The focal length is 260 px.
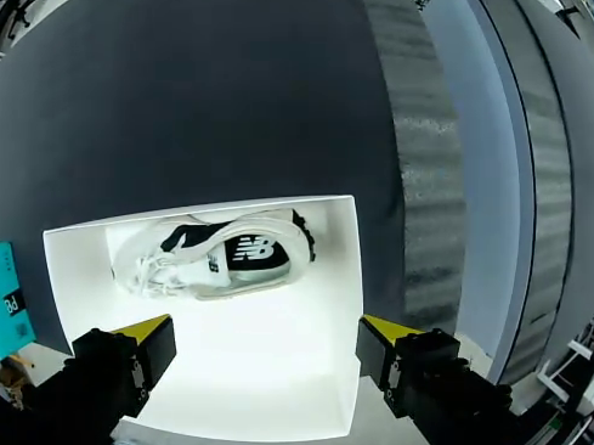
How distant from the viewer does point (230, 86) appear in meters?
0.335

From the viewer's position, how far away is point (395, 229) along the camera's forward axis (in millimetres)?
363

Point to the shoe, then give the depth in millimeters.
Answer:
(222, 259), 282 millimeters

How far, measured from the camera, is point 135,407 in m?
0.056

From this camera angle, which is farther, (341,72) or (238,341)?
(238,341)

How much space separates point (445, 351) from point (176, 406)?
0.416 metres

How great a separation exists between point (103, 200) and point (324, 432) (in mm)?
498

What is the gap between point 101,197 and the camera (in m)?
0.344

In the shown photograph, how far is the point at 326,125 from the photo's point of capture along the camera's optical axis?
346mm

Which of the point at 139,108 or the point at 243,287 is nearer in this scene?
the point at 243,287

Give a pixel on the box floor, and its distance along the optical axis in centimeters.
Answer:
(247, 387), 36.4 centimeters

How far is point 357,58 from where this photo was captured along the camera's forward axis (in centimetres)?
33.6

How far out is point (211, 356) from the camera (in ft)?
1.220

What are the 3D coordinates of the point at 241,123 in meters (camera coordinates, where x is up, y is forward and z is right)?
(0.142, 0.341, -0.077)

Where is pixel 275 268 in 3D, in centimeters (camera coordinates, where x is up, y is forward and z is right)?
(-5.6, 31.2, -2.6)

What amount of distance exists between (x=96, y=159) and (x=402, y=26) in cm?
59.5

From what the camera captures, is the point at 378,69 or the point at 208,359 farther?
the point at 208,359

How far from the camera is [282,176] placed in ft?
1.152

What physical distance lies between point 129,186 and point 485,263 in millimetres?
633
